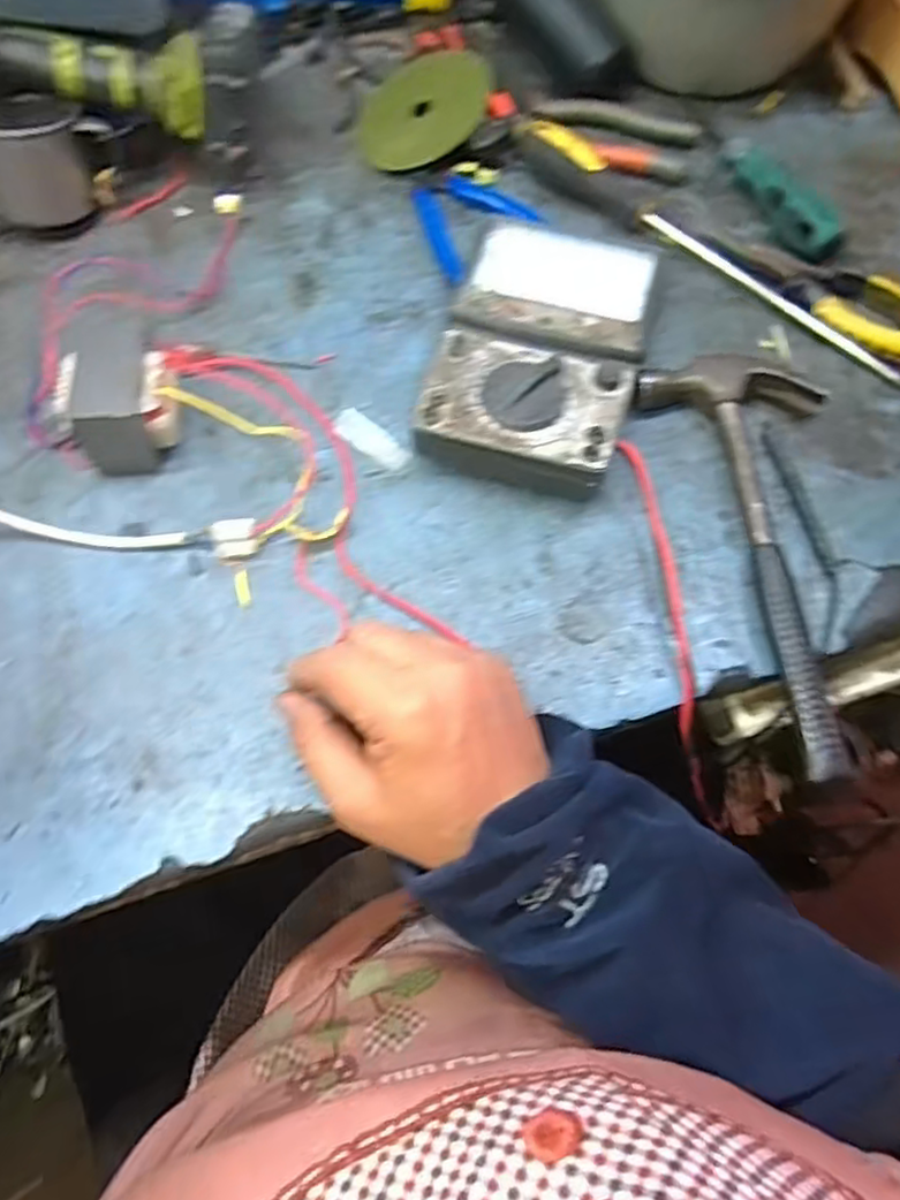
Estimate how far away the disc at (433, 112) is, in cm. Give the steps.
Endpoints: (359, 150), (490, 68)
Real span ≈ 11.2 cm
Span in pixels = √((490 − 359)² + (150 − 68)²) = 155 px
Focal length ≈ 770 px
Distance from the camera = focal length × real span ÷ span in pixels = 770 × 11.2 ÷ 155 = 55.6 cm
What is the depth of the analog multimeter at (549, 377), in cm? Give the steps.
Endpoints: (569, 234), (500, 481)
Real span ≈ 15.0 cm
Span in pixels = √((569 − 500)² + (481 − 234)²) = 256 px
Distance from the camera = focal length × real span ÷ span in pixels = 770 × 15.0 ÷ 256 = 45.1 cm
